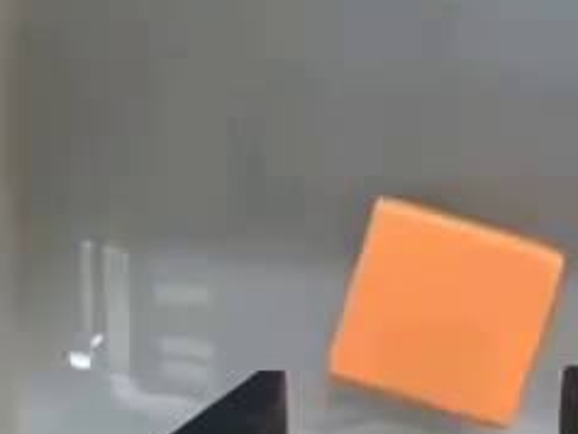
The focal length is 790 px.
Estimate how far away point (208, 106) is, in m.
0.154
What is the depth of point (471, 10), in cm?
14.9
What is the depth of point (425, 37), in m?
0.150
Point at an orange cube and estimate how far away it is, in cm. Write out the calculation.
Location: (445, 310)
Endpoints: (347, 293), (532, 353)
Apparent size = √((532 - 347)² + (353 - 293)²) = 194 px
Physical size ≈ 3.2 cm
Depth = focal length · physical size / apparent size = 790 · 3.2 / 194 = 13.0 cm
